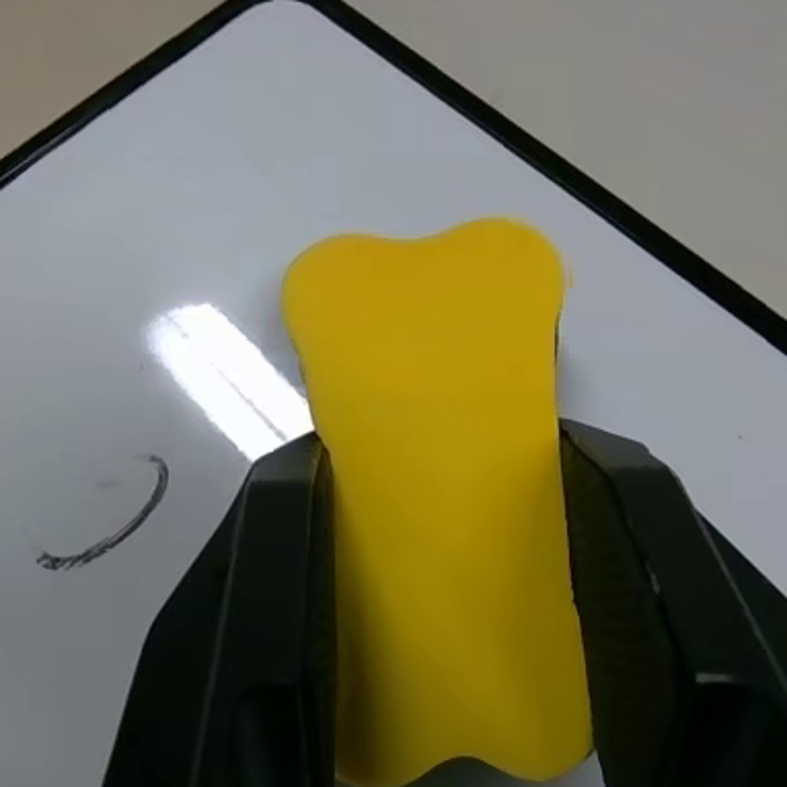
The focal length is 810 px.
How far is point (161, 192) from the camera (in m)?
0.138
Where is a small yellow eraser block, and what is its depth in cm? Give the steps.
Pixel: (424, 335)
Opposite edges: (421, 239), (452, 758)
Span in pixels = √((452 − 421)² + (758 − 239)²) = 520 px
Actual span ≈ 6.2 cm
Distance = focal length × actual span / span in pixels = 810 × 6.2 / 520 = 9.7 cm
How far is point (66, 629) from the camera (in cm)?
11.1
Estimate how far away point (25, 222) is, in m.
0.137
